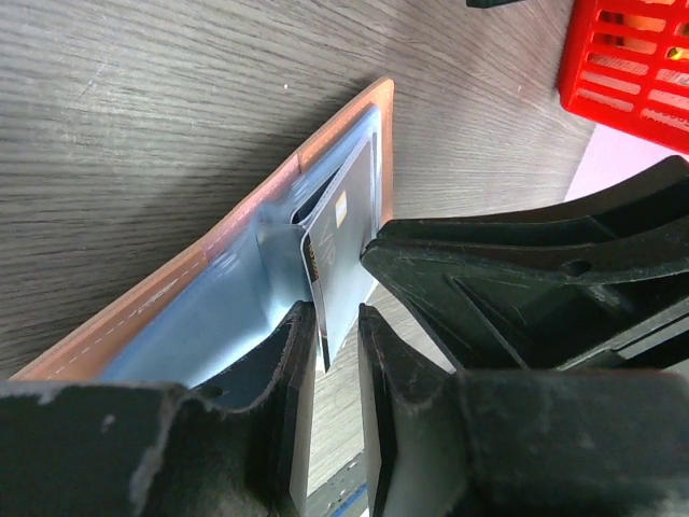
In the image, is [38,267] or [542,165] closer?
[38,267]

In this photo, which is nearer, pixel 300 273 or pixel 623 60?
pixel 300 273

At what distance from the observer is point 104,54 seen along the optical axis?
8.9 cm

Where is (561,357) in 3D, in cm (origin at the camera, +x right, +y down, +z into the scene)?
(7.7, 3.4, 14.9)

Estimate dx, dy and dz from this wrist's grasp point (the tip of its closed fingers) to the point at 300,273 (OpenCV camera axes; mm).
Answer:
(-12, -14, -7)

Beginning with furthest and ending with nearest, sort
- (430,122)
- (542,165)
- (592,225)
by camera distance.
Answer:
(542,165)
(430,122)
(592,225)

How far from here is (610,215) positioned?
0.156 metres

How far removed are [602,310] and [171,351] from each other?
5.43 inches

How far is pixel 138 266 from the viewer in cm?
11.6

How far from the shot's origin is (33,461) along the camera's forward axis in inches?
1.19

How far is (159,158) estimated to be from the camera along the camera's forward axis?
0.108m

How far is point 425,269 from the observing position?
0.540 feet

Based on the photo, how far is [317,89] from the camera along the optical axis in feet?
0.464

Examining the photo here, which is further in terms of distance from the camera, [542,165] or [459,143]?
[542,165]

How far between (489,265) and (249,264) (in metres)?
0.083

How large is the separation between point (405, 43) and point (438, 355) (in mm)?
296

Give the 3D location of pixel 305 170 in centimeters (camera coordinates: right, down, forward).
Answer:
(-1.4, -3.0, 14.2)

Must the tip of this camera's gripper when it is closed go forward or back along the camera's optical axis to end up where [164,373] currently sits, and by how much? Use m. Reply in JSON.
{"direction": "back", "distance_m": 0.029}

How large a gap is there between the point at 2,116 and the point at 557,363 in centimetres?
17.0

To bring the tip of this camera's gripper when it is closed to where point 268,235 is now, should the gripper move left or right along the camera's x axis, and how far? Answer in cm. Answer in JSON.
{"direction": "left", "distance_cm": 2.1}

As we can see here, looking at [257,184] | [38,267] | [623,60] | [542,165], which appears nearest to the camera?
[38,267]

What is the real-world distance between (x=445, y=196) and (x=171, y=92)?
191 millimetres

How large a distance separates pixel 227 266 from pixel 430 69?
5.16 inches

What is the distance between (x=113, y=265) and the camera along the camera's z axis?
0.361 feet

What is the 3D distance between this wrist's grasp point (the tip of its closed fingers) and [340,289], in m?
0.026

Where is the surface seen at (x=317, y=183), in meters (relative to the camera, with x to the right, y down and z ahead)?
(-0.010, -0.026, 0.145)

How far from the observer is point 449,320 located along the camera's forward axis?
0.568 feet
